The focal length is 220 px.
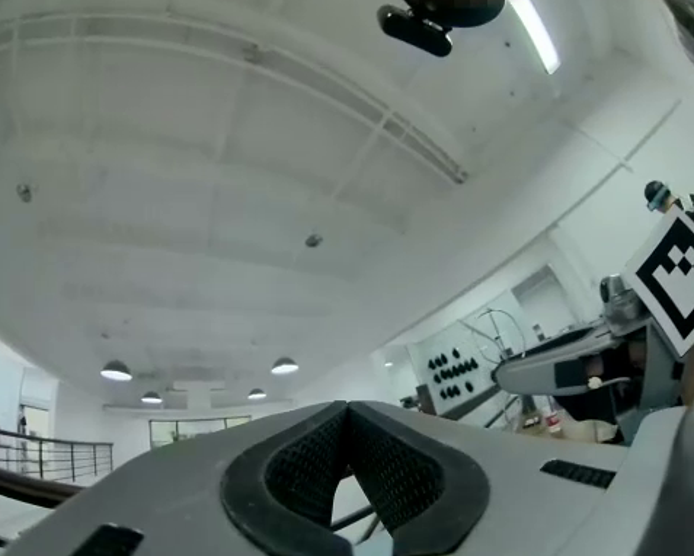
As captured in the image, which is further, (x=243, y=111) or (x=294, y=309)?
(x=294, y=309)

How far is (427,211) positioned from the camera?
10.703 feet

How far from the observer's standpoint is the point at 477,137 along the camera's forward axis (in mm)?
2331

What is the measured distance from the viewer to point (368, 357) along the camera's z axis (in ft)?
13.658

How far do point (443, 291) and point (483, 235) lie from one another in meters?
0.941

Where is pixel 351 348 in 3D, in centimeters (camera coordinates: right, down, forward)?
(9.6, 146.1, 438.7)

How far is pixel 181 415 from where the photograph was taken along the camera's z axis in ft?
14.967

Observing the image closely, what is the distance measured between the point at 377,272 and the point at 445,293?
1370mm

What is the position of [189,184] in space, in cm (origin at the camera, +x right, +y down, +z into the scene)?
(-180.2, -112.0, 212.2)

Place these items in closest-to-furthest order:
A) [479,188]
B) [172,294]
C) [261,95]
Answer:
[261,95], [479,188], [172,294]

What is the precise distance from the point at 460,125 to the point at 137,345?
7351mm

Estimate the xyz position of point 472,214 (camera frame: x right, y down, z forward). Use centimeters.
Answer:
(166.8, -86.1, 269.1)

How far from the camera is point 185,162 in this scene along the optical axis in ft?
6.293

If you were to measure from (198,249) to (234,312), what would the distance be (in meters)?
1.756

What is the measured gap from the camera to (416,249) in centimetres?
337.2

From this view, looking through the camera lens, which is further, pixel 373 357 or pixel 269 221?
pixel 373 357

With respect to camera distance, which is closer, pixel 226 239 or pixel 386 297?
pixel 226 239

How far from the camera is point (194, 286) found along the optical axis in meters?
3.306

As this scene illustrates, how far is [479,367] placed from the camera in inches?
151.08

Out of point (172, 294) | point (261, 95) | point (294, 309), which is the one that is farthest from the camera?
point (294, 309)

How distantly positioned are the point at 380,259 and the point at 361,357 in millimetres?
1973

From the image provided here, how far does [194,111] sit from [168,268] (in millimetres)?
2373

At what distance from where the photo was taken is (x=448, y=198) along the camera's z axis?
297.3 centimetres
